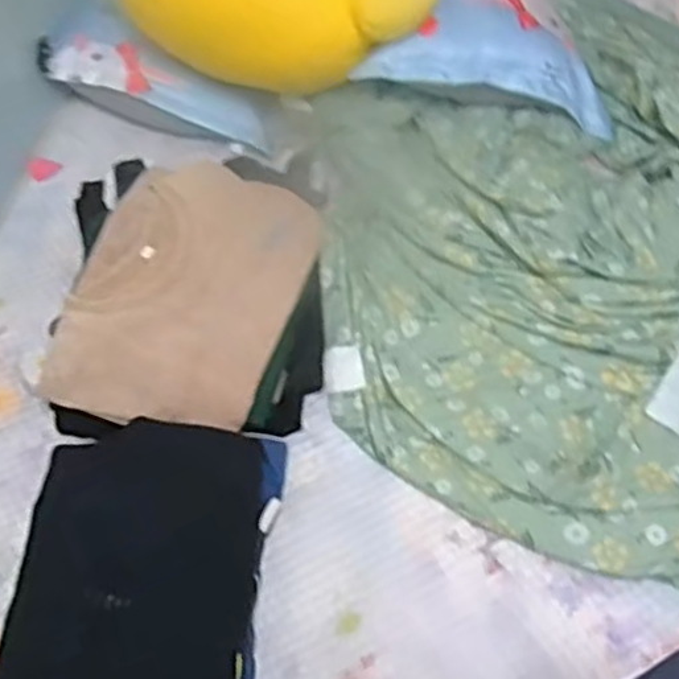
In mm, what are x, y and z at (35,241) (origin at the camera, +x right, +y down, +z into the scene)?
(-458, -149, 1330)

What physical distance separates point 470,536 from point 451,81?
631 mm

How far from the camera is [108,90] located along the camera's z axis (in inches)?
55.87

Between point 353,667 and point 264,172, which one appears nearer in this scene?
point 353,667

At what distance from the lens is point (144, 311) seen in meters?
1.10

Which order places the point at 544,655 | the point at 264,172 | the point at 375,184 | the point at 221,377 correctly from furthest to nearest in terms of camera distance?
the point at 264,172 > the point at 375,184 > the point at 221,377 > the point at 544,655

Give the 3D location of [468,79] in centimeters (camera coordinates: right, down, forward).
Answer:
(18.7, -37.7, 125.0)

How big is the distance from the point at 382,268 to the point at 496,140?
26.5 cm

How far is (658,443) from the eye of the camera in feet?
3.56

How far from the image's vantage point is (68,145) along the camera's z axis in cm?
145.4

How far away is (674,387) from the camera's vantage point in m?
1.12

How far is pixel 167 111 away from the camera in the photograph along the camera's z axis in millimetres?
1430

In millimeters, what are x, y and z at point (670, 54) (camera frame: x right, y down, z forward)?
(574, -493, 1479)

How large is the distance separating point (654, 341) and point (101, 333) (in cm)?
69.3

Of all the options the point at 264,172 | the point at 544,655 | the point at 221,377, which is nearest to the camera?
the point at 544,655

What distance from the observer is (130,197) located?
47.83 inches

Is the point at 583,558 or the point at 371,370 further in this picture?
the point at 371,370

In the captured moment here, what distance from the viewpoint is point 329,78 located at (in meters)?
1.29

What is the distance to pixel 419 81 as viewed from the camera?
48.75 inches

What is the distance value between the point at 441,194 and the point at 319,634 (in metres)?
0.62

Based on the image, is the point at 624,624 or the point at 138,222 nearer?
the point at 624,624

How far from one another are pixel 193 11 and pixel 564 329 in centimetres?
67.6

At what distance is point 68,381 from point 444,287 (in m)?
0.51
